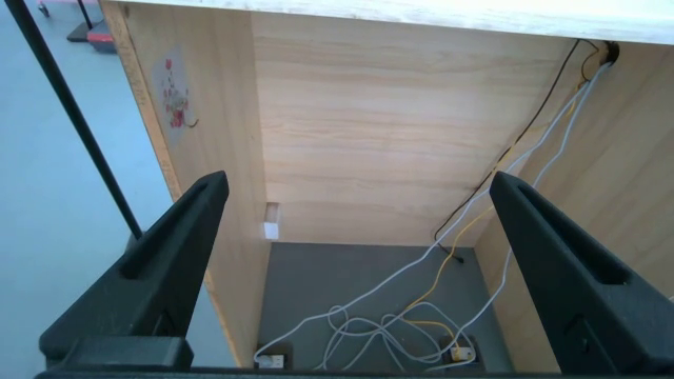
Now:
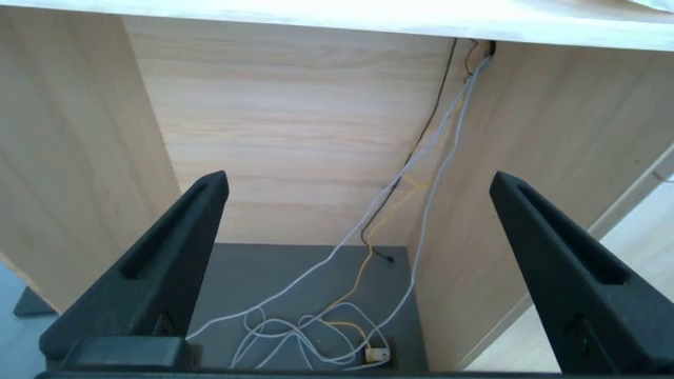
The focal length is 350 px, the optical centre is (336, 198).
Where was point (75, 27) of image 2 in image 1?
[234, 31]
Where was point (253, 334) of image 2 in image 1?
[339, 332]
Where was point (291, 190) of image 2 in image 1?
[375, 191]
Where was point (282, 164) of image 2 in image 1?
[373, 166]
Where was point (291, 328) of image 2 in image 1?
[376, 327]
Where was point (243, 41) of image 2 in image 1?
[365, 45]
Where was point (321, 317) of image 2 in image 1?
[403, 316]
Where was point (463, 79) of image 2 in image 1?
[577, 85]
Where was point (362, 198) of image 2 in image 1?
[442, 199]
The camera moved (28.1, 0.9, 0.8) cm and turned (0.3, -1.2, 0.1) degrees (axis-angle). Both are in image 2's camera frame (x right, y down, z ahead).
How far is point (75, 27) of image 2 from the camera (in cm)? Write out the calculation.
Same point in image 1: (234, 31)
Lens distortion: small
Without the rotation = (234, 31) rotated by (-0.3, 1.2, -0.1) degrees = (242, 34)
Parallax in x = 242 - 75 = 167 px
Pixels from centre = 242 - 336 = -94 px
Depth = (focal length * move right - pixels from centre * move ahead) / parallax = (350 * 28.1 - (-94) * 0.8) / 167 = (9835 - (-75.2)) / 167 = 9910.2 / 167 = 59.3 cm
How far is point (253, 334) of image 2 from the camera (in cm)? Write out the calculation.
Same point in image 1: (339, 332)
Lens distortion: small
Without the rotation = (339, 332) rotated by (-0.3, 1.2, -0.1) degrees = (347, 334)
Parallax in x = 347 - 253 = 94 px
Pixels from centre = 347 - 336 = 11 px
Depth = (focal length * move right - pixels from centre * move ahead) / parallax = (350 * 28.1 - 11 * 0.8) / 94 = (9835 - 8.8) / 94 = 9826.2 / 94 = 104.5 cm
